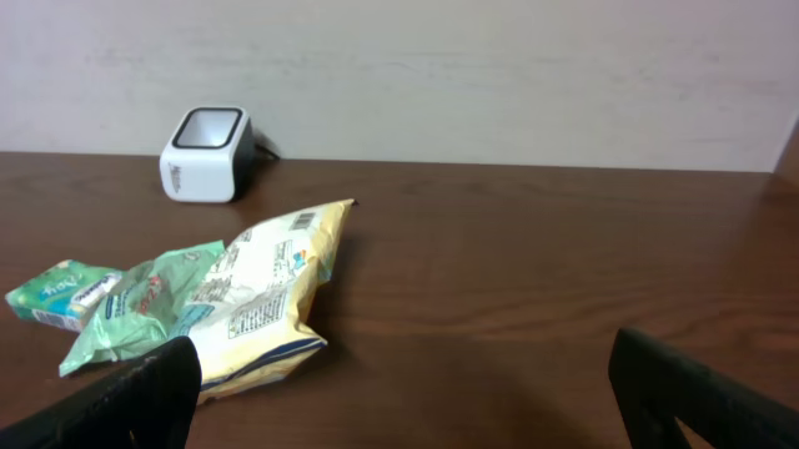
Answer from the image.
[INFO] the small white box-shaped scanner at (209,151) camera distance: 47.0 centimeters
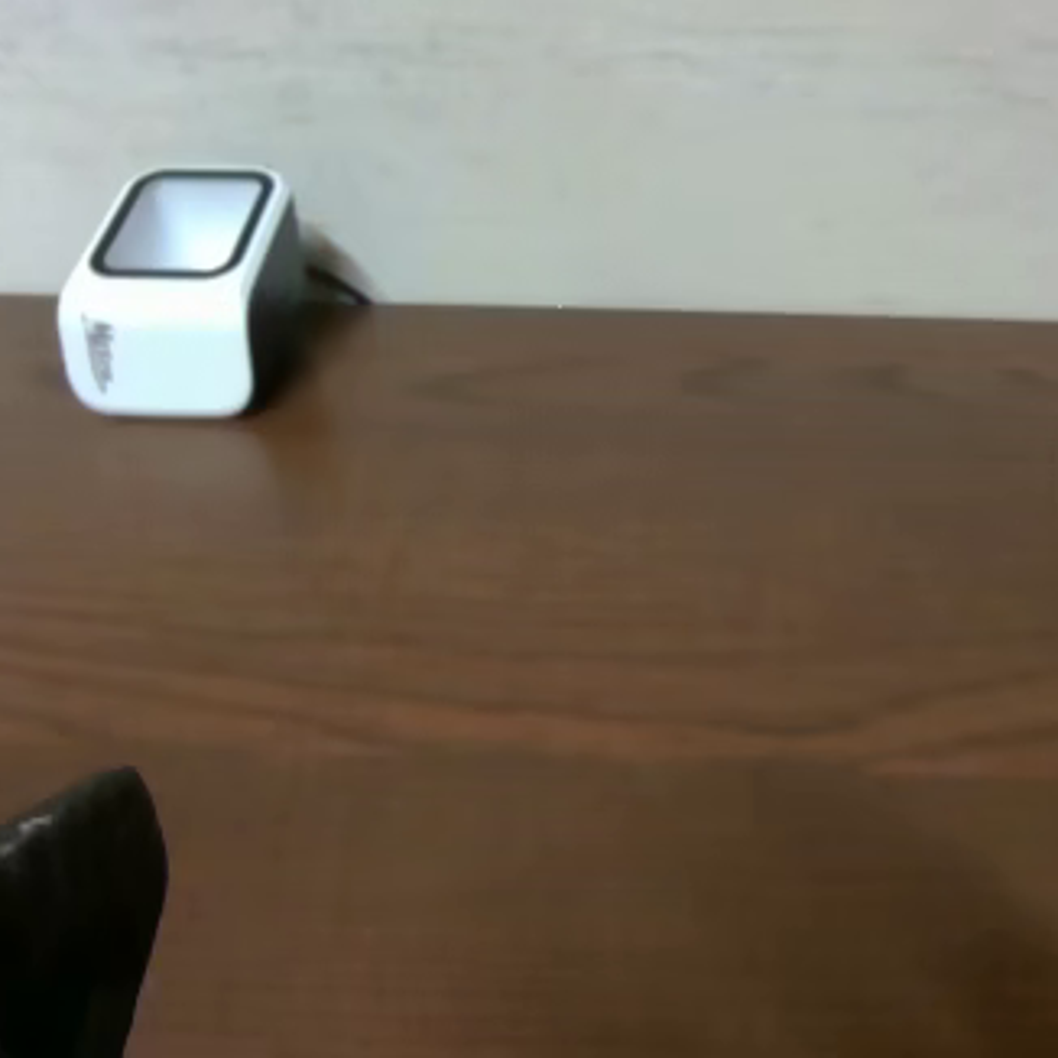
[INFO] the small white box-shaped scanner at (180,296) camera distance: 46.6 centimeters
